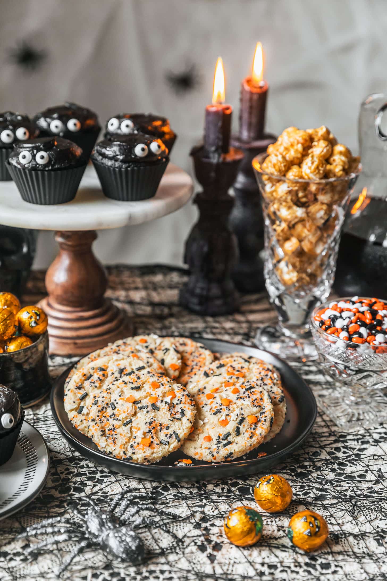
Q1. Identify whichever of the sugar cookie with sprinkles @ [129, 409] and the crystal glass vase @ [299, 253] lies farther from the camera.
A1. the crystal glass vase

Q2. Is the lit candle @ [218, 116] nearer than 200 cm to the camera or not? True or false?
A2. True.

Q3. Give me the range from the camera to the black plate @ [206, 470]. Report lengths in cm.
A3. Approximately 79 cm.

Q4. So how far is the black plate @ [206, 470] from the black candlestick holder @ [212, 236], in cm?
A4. About 36 cm.

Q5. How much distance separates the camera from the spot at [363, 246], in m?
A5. The depth is 1.03 m.

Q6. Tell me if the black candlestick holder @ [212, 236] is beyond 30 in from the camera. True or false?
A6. True.

